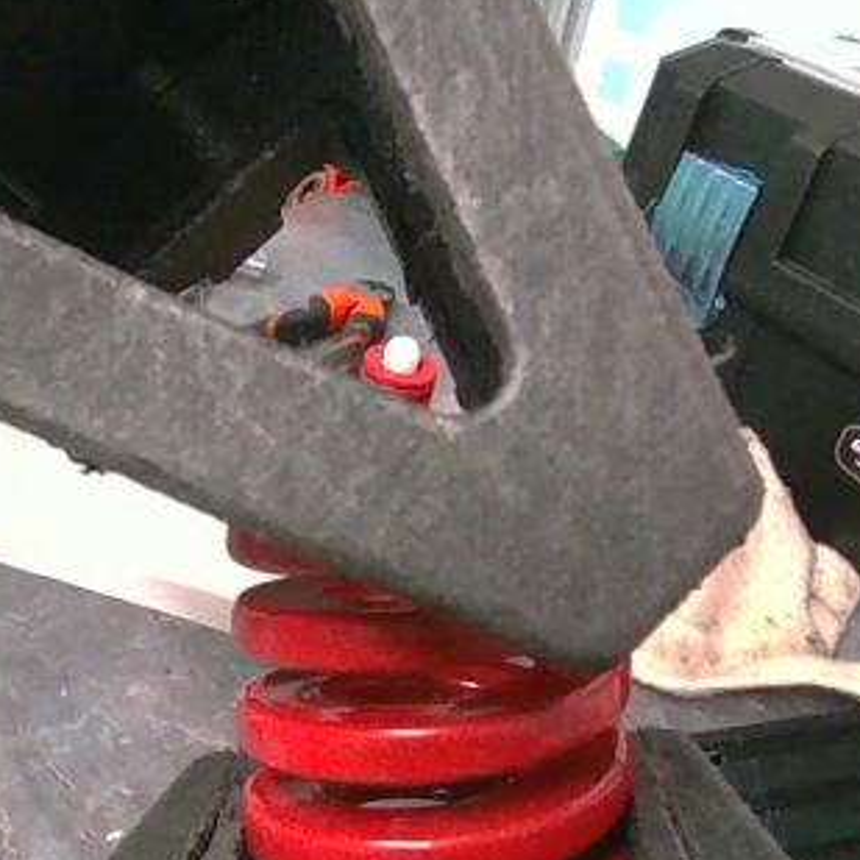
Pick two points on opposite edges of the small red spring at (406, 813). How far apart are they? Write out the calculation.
Actual size ≈ 2.7 cm
Opposite edges: (245, 816), (623, 810)
Size in pixels = sqrt((623 - 245)^2 + (816 - 810)^2) = 378 px
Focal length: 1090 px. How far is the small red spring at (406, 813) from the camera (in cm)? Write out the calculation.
Depth = focal length * actual size / size in pixels = 1090 * 2.7 / 378 = 7.8 cm
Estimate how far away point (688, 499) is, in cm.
6.7
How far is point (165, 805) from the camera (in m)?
0.08
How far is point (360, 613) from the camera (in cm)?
7.8
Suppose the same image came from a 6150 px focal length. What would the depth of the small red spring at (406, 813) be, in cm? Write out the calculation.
Depth = focal length * actual size / size in pixels = 6150 * 2.7 / 378 = 43.9 cm
